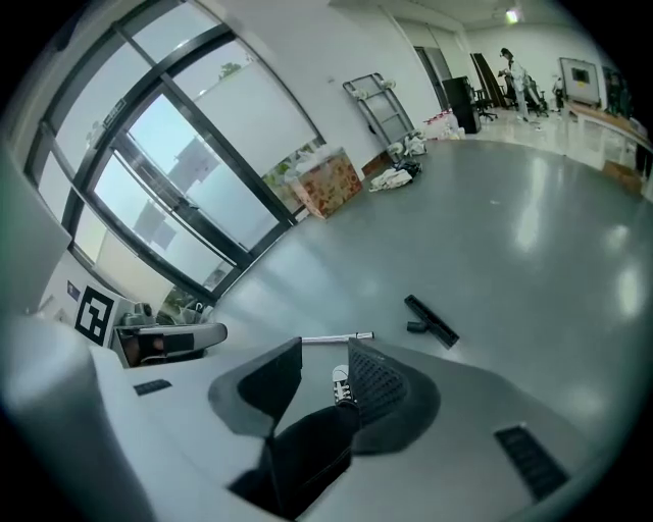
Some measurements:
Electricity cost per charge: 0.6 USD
**Question:** Estimate the distance from the camera to the nozzle at (431, 321). Tell me briefly.
**Answer:** The depth is 0.53 metres.

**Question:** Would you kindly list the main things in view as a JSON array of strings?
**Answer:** ["gripper jaws", "sneaker", "black floor nozzle", "silver tube", "black-and-white square marker", "large windows", "patterned box", "metal rack", "person", "office chairs", "table"]

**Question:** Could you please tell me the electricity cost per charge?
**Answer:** 0.6 USD per charge

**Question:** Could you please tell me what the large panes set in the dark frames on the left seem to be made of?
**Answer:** The large panes seem to be made of glass.

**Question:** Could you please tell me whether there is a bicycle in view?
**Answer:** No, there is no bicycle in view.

